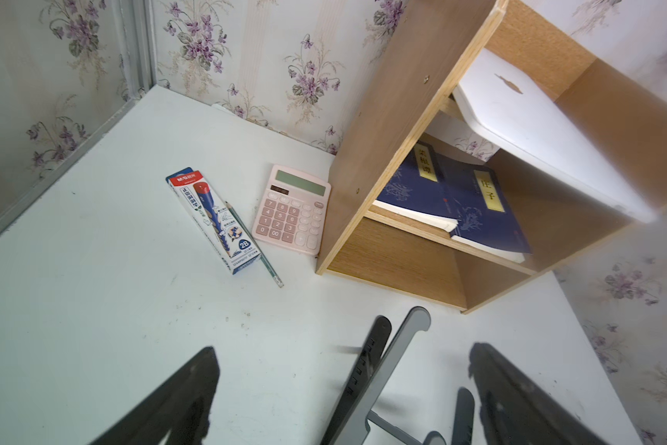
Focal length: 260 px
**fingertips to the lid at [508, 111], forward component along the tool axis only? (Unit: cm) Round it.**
Still 20 cm.

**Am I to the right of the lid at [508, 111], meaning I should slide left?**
No.

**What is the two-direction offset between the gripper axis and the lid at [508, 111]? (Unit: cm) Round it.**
You'd move 15 cm to the right and 5 cm up.

